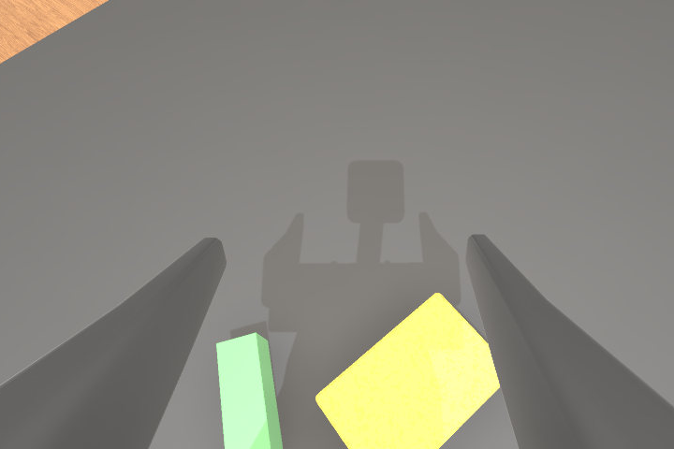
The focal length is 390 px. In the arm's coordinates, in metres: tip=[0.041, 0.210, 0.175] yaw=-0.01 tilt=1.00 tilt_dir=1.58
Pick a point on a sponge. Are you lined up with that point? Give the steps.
Sponge: pixel (413, 383)
Where the gripper would land, going straight down: (369, 343)
Offset right in the picture ≈ 0.028 m
Offset up in the picture ≈ -0.032 m
Picture right, in the arm's axes = (cos(yaw), sin(yaw)) = (cos(-0.01), sin(-0.01)) = (1.000, -0.010)
Picture up, in the arm's axes = (-sin(yaw), cos(yaw)) = (0.010, 1.000)
Move = offset right × picture right + offset up × picture up = 0.028 × (1.000, -0.010) + (-0.032) × (0.010, 1.000) = (0.028, -0.032) m
Goal = tip + move = (0.041, 0.210) + (0.028, -0.032) = (0.069, 0.178) m
Length of the move = √(0.028² + (-0.032)²) = 0.043 m
Lined up (within 0.02 m)? 0.043 ≥ 0.02, so no
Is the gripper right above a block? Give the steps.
Block: pixel (248, 394)
Where the gripper would land, going straight down: (369, 343)
Offset right in the picture ≈ -0.076 m
Offset up in the picture ≈ -0.035 m
Picture right, in the arm's axes = (cos(yaw), sin(yaw)) = (cos(-0.01), sin(-0.01)) = (1.000, -0.010)
Picture up, in the arm's axes = (-sin(yaw), cos(yaw)) = (0.010, 1.000)
Move = offset right × picture right + offset up × picture up = -0.076 × (1.000, -0.010) + (-0.035) × (0.010, 1.000) = (-0.076, -0.034) m
Goal = tip + move = (0.041, 0.210) + (-0.076, -0.034) = (-0.035, 0.176) m
Length of the move = √((-0.076)² + (-0.034)²) = 0.083 m
Lined up (within 0.02 m)? 0.083 ≥ 0.02, so no
